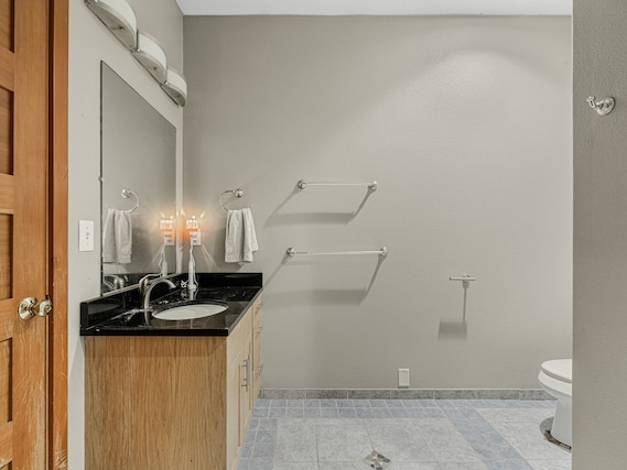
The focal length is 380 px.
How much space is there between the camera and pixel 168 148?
7.80ft

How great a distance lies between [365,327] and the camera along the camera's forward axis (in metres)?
2.72

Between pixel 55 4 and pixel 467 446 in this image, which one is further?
pixel 467 446

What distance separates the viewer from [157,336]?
143 centimetres

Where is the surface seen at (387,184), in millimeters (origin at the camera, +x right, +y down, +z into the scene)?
(526, -363, 2723)

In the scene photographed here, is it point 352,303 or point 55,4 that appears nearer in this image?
point 55,4

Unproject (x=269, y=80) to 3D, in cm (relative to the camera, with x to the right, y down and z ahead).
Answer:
(-32, -111, 269)

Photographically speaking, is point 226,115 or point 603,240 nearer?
point 603,240

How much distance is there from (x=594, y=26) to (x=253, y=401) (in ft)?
7.54

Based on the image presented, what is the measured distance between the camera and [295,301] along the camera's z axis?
2.71 m

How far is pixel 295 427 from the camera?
227 centimetres

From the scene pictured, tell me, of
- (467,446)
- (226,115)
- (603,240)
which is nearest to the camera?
(603,240)

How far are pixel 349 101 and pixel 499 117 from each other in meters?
1.08

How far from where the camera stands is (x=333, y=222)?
271cm

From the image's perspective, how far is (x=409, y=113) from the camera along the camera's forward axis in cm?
273

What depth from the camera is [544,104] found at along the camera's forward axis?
2.78 m

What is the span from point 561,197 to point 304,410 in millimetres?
2354

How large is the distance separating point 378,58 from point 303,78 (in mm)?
556

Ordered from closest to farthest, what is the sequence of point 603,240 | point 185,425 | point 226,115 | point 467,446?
point 603,240
point 185,425
point 467,446
point 226,115

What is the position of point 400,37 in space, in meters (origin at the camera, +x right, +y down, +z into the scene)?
(0.62, -1.41, 2.73)

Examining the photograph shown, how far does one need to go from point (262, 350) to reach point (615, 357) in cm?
206

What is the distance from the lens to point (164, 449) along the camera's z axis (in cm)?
143

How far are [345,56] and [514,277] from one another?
200 centimetres
